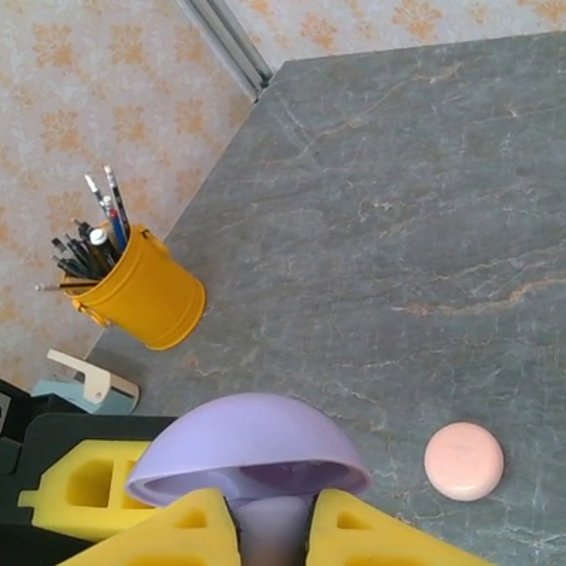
To get to the open case @ <246, 438> in this view, which way must the closed pink case @ <465, 462> slide, left or right?

left

With the gripper camera view in mind, would the closed pink case @ <465, 462> be wider than 60mm?

no

So to get the closed pink case @ <465, 462> to the open case @ <246, 438>, are we moving it closer to the camera or farther from the camera?

closer

